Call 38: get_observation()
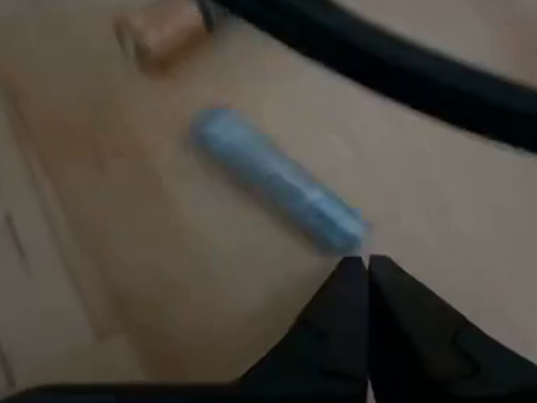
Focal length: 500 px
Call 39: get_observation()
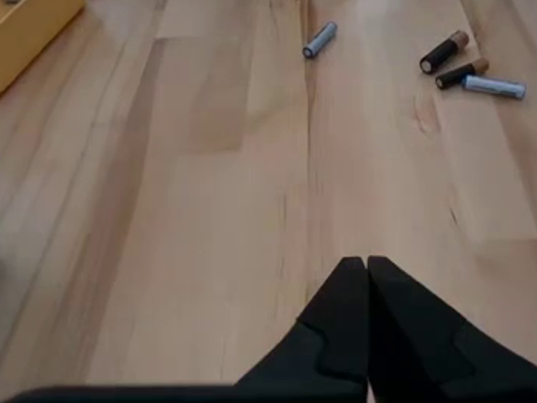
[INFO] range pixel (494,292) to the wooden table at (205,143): 21.3 centimeters
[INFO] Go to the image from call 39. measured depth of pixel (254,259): 28.9 centimeters
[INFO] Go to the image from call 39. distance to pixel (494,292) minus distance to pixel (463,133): -7.5 centimeters
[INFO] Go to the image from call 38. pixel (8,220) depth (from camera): 10.3 centimeters
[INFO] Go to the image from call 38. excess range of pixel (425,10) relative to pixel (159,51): 2.3 centimeters
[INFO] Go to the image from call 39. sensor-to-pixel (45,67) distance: 44.9 centimeters
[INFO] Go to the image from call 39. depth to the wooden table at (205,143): 35.7 centimeters
